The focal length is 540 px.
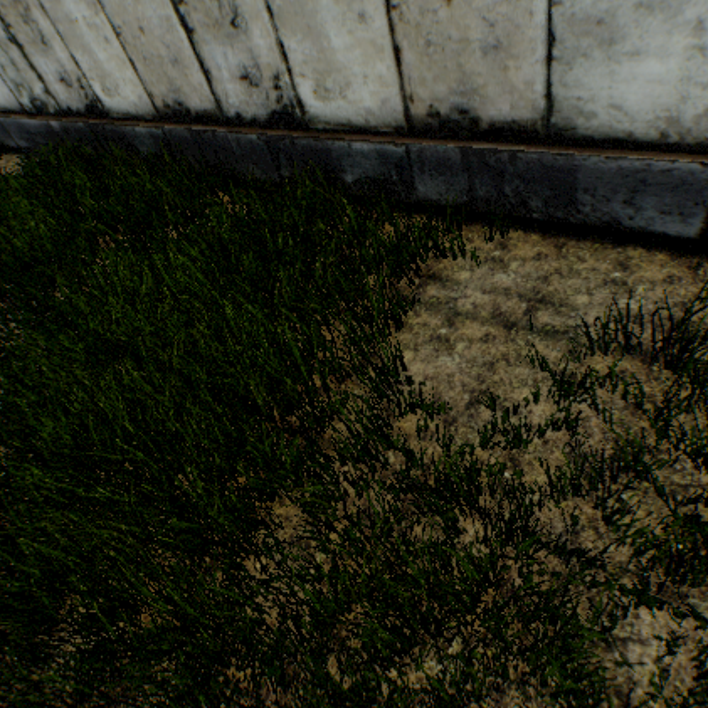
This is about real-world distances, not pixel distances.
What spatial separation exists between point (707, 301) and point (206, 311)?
4.07m

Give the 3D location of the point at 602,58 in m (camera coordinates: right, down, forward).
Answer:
(1.61, -1.91, 3.79)

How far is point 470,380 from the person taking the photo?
4.17m

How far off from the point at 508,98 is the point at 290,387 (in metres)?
2.76

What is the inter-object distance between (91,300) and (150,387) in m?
1.73

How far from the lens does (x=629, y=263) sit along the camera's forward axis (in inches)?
179

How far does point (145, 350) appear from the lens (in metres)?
4.81

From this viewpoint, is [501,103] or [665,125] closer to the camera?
[665,125]

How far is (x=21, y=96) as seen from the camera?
339 inches

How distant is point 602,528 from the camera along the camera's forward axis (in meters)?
3.22

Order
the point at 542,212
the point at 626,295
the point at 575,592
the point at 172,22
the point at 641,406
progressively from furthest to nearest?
the point at 172,22 → the point at 542,212 → the point at 626,295 → the point at 641,406 → the point at 575,592

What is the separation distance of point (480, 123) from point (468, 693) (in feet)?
13.4

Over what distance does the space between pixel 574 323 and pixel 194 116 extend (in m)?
5.00

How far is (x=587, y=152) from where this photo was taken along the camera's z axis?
4.27m

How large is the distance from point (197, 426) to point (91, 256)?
355 centimetres

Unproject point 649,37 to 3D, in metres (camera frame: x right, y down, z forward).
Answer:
(1.79, -1.91, 3.58)

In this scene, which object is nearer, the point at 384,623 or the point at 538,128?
the point at 384,623

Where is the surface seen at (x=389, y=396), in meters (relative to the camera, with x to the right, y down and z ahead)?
(0.24, 0.32, 3.94)

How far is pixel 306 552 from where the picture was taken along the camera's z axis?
322 centimetres

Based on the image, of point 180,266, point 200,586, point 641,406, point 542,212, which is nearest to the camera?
point 200,586

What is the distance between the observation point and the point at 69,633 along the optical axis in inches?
134

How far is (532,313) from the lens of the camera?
4.46 m

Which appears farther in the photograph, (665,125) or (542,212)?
(542,212)
